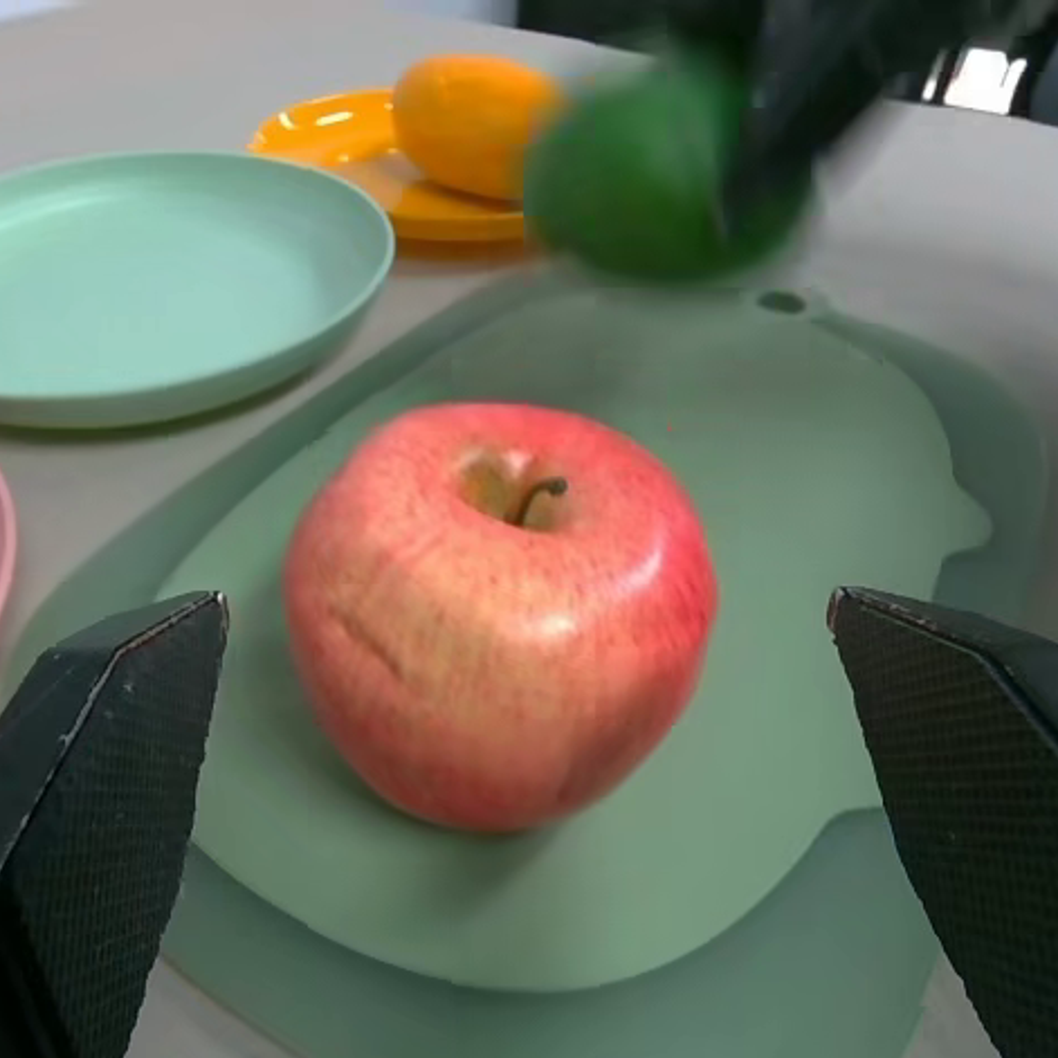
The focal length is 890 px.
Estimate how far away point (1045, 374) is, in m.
0.317
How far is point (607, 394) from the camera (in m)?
0.296
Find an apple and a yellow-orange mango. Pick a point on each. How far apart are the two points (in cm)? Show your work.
Apple: at (499, 609), depth ≈ 13.8 cm
Yellow-orange mango: at (475, 117), depth ≈ 38.7 cm
Offset across the image ≈ 19.8 cm
Depth offset = 38.7 - 13.8 = 24.9 cm
Straight-line distance = √(offset across the image² + depth offset²) = √(19.8² + 24.9²) = 31.8 cm
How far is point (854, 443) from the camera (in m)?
0.276
